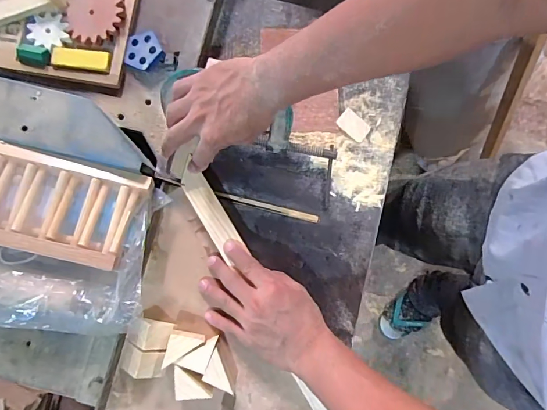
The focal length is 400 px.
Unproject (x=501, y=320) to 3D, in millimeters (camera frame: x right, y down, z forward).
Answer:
(275, 139, 479)

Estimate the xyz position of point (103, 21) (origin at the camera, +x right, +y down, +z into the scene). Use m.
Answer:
(-0.238, -0.257, 0.554)

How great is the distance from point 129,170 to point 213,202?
0.365ft

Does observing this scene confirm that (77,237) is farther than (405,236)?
No

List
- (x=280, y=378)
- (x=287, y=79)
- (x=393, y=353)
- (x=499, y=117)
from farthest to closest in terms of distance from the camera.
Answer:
(x=393, y=353)
(x=499, y=117)
(x=280, y=378)
(x=287, y=79)

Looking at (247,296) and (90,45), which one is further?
(90,45)

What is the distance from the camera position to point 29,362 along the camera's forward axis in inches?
20.35

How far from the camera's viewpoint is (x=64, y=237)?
0.456 meters

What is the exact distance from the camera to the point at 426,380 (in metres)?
1.264

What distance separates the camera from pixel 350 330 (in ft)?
1.752

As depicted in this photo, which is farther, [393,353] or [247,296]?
[393,353]

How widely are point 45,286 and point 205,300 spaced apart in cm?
18.7

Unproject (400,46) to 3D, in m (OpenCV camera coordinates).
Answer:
(0.106, -0.131, 0.329)

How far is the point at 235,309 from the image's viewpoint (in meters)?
0.492

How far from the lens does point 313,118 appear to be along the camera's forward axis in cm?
56.5

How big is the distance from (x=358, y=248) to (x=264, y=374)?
20.8 cm

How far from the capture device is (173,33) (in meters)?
0.591

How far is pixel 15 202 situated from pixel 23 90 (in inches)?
5.23

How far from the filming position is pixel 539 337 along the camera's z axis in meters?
0.418

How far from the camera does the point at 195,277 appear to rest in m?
0.526

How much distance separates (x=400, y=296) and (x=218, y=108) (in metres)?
1.043

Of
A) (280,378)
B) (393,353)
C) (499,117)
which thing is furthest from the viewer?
(393,353)

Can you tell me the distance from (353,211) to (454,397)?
1016 millimetres
